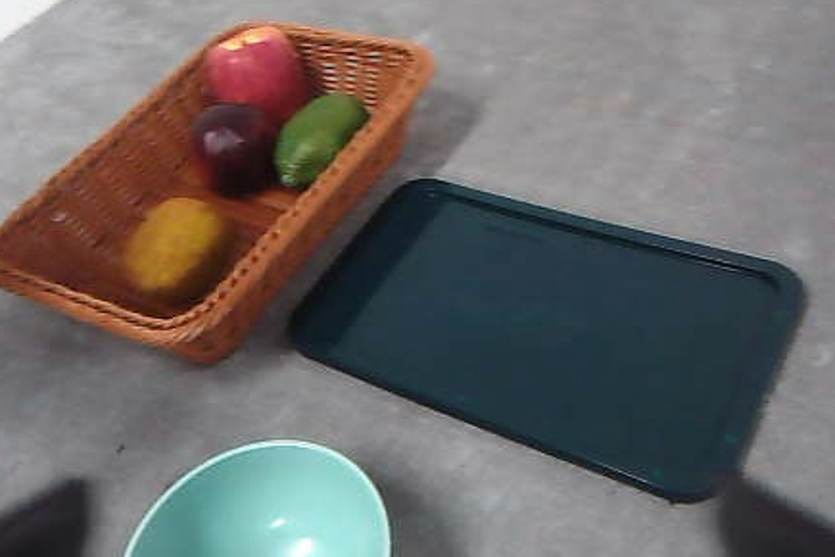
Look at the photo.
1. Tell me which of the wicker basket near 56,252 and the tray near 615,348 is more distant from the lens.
the wicker basket
